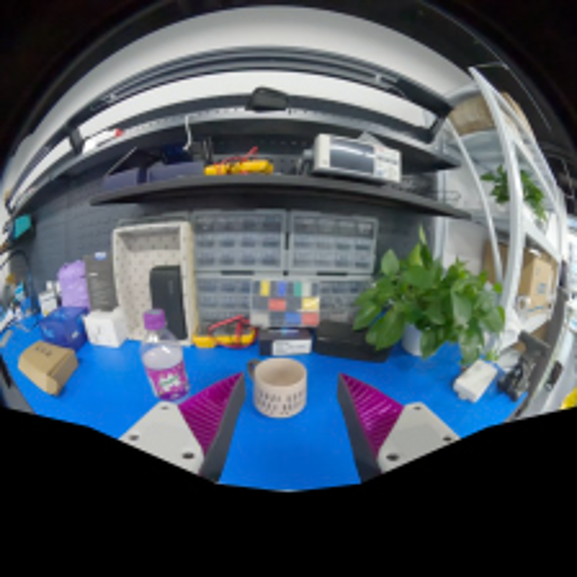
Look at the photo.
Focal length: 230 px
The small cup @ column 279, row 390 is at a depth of 13.5 inches.
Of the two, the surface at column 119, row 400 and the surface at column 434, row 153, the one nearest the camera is the surface at column 119, row 400.
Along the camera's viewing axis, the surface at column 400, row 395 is 16.5 inches out.
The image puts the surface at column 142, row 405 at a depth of 13.4 inches.
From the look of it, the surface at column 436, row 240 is 32.8 inches from the camera.
